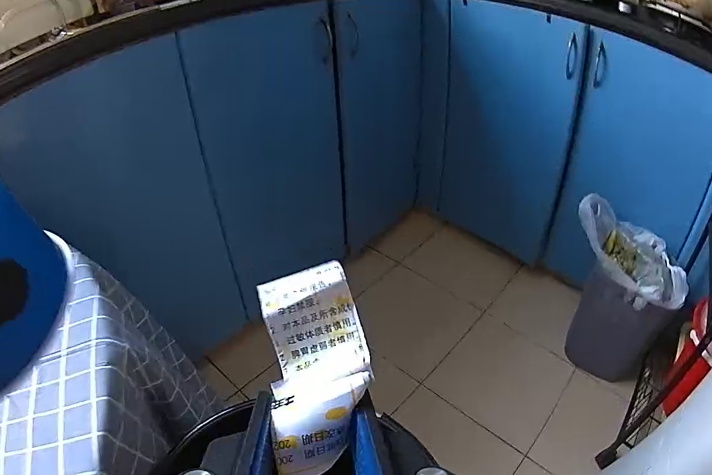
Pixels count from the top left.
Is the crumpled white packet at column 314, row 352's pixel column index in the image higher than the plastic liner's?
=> no
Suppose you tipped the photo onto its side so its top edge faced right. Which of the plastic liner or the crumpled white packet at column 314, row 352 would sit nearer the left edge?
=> the crumpled white packet
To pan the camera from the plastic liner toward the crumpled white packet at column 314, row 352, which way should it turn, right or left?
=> left
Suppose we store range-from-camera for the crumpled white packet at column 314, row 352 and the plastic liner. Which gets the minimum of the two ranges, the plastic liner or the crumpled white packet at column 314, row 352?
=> the crumpled white packet
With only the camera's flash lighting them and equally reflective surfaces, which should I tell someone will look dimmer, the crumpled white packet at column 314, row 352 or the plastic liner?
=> the plastic liner
